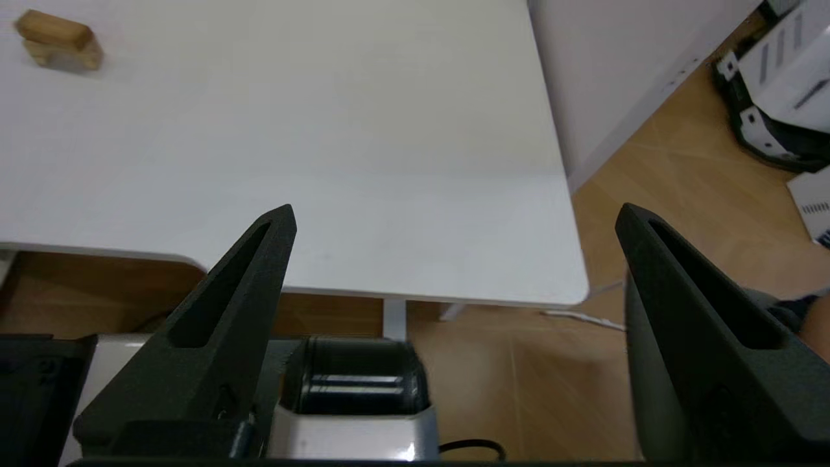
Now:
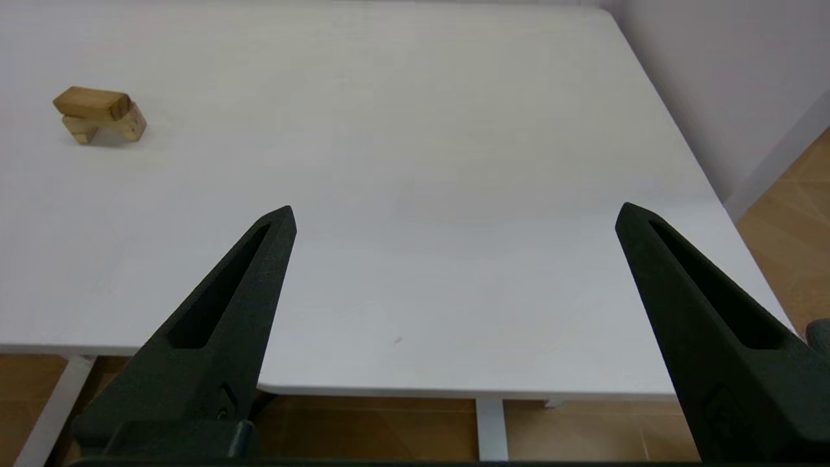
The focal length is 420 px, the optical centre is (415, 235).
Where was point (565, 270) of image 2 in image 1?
[446, 215]
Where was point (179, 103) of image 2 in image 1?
[134, 36]
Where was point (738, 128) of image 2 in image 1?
[584, 123]
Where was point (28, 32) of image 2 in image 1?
out of view
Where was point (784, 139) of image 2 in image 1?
[604, 138]
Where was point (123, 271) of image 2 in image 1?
[105, 189]
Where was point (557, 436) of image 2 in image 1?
[448, 343]
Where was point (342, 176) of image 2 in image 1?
[286, 125]
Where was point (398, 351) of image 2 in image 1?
[323, 263]
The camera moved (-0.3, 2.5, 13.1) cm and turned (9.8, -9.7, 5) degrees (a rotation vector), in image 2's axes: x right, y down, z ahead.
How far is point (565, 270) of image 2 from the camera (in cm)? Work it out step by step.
Same point in image 1: (446, 215)
Lens distortion: small
Corrected for the turn = (446, 215) rotated by (-9.8, 9.7, -5) degrees = (521, 282)
Disparity in x = 521 - 565 = -44 px
Pixels from centre = 521 - 415 = 106 px
Depth = (focal length * move right - pixels from centre * move ahead) / disparity = (420 * (-0.3) - 106 * 13.1) / (-44) = (-126 - 1388.6) / (-44) = -1514.6 / (-44) = 34.4 cm
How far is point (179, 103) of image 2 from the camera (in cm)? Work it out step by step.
Same point in image 1: (134, 36)
Lens distortion: small
Corrected for the turn = (134, 36) rotated by (-9.8, 9.7, -5) degrees = (228, 150)
Disparity in x = 228 - 179 = 49 px
Pixels from centre = 228 - 415 = -187 px
Depth = (focal length * move right - pixels from centre * move ahead) / disparity = (420 * (-0.3) - (-187) * 13.1) / 49 = (-126 - (-2449.7)) / 49 = 2323.7 / 49 = 47.4 cm
